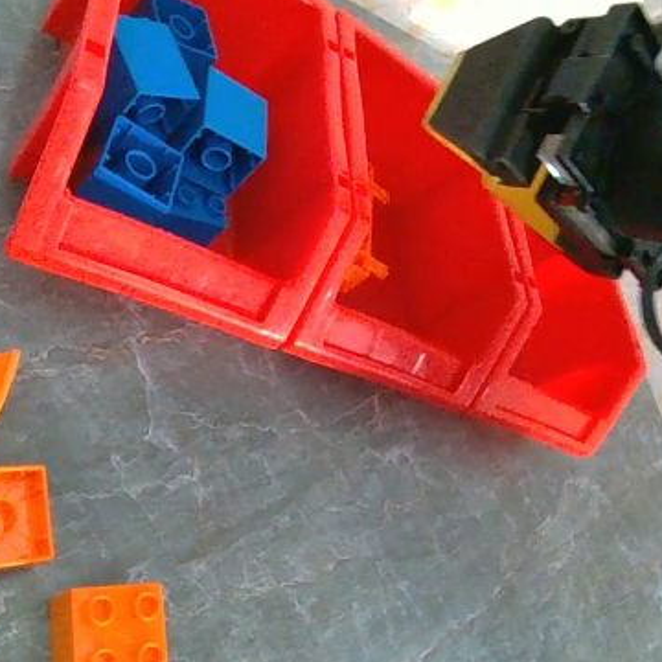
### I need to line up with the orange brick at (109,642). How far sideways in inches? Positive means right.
-2.7

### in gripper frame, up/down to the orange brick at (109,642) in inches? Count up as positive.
-4.3

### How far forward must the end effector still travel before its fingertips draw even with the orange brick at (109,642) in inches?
3.7

